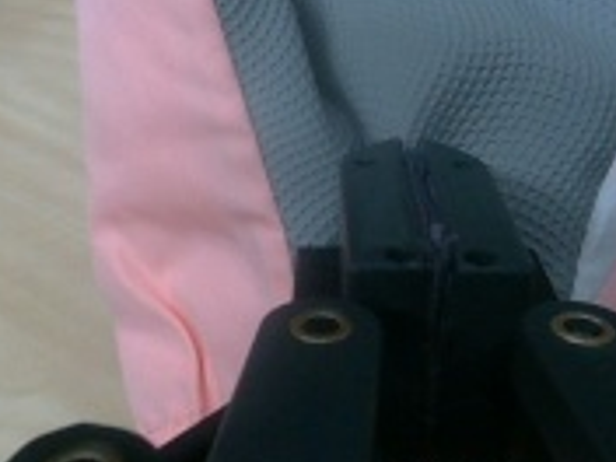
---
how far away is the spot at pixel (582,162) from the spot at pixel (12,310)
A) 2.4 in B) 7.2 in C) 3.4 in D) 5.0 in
B
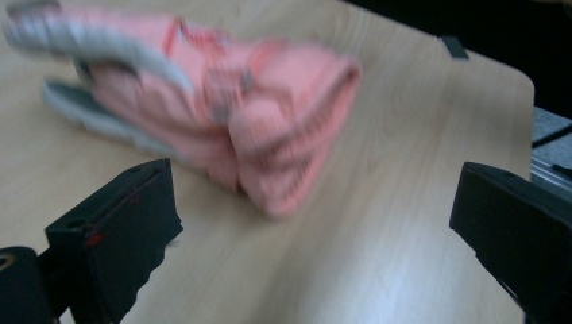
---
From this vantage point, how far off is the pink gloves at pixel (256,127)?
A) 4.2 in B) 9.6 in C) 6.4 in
C
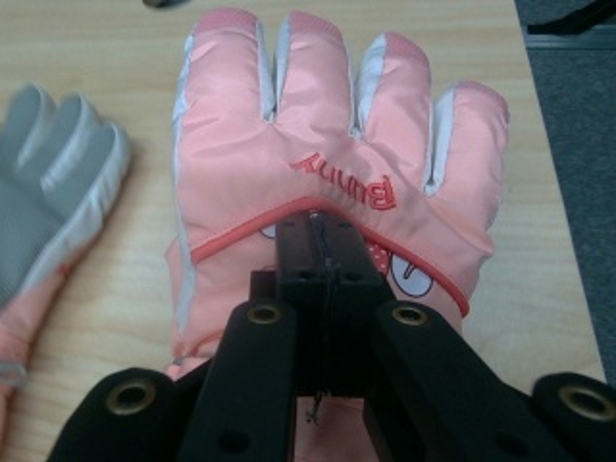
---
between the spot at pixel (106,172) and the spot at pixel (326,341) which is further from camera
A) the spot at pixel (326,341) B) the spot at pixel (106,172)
B
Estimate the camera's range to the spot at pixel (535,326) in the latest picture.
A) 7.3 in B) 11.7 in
A
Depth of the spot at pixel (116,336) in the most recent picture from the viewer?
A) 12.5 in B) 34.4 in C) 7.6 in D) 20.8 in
C
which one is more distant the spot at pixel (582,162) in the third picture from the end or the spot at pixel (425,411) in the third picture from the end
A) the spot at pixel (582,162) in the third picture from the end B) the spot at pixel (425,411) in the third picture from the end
A
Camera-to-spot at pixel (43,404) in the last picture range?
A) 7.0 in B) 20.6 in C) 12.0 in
A
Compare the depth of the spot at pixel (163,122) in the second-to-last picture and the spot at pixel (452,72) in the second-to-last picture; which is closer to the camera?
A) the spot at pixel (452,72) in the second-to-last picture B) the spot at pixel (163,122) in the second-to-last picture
B
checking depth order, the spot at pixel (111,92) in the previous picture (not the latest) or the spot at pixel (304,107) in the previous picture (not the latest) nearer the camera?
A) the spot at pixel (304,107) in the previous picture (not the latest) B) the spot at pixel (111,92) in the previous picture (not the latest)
A
